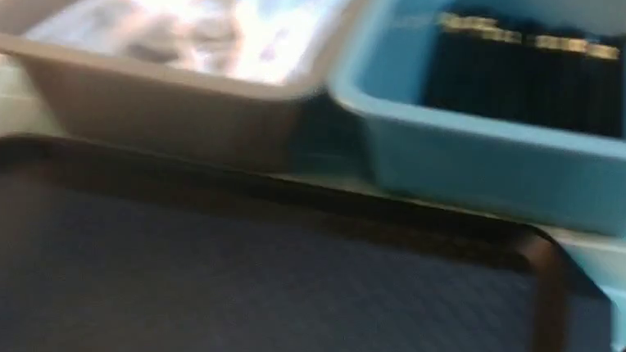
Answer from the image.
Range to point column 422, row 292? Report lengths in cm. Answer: It's roughly 40.3 centimeters from the lens.
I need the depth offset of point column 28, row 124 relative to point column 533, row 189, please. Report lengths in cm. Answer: by 9.7 centimeters
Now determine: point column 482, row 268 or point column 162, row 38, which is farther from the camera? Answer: Point column 162, row 38 lies farther out.
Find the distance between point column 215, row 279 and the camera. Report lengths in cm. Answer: I'd estimate 41.4 centimeters.
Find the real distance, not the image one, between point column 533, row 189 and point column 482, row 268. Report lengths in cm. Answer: Roughly 5.7 centimeters.
